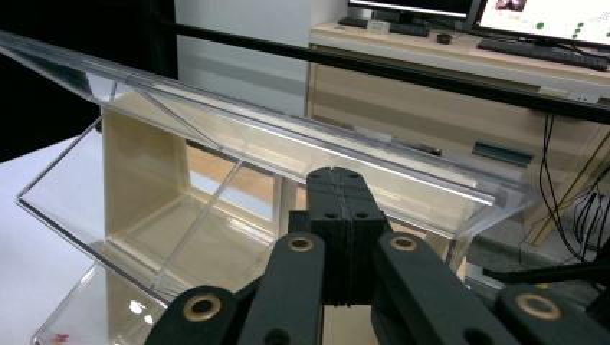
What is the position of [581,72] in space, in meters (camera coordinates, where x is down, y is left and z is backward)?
(-0.356, -0.992, -1.111)

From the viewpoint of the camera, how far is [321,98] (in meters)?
1.608

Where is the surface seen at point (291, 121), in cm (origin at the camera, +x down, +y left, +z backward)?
(-2.5, 0.6, -15.2)

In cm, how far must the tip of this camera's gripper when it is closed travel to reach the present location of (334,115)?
154.3

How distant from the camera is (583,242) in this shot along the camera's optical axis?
1334 millimetres

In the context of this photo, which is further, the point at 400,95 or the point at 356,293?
the point at 400,95

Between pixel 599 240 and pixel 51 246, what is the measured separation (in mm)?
1845

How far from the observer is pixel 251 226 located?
0.306m

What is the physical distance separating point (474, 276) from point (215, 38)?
141.2cm

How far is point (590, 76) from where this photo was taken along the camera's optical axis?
108.6cm

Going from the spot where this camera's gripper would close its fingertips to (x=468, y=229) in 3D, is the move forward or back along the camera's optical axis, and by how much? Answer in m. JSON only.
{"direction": "forward", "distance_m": 0.022}

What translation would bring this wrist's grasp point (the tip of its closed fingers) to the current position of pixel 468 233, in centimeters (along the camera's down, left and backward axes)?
(2.1, -6.3, -2.5)

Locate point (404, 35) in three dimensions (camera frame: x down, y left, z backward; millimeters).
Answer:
(-657, -482, -1493)

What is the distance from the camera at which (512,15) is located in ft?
4.505

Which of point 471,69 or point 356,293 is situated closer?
point 356,293

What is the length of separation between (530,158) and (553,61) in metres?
0.388

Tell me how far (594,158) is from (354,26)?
3.773 feet

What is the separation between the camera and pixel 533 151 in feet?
4.070

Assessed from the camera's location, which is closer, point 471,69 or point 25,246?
point 25,246

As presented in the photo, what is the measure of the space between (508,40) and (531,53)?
0.228m

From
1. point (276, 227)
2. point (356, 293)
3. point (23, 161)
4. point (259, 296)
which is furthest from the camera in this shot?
point (23, 161)

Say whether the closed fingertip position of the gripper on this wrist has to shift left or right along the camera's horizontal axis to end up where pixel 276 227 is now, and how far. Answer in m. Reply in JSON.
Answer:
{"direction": "left", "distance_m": 0.035}

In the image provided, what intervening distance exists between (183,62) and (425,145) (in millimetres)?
1483

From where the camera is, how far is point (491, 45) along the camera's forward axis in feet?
4.311

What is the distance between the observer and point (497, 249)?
4.485ft

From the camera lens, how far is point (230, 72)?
1.767 metres

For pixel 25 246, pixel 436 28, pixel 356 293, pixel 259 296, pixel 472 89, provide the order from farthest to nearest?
pixel 436 28 → pixel 472 89 → pixel 25 246 → pixel 356 293 → pixel 259 296
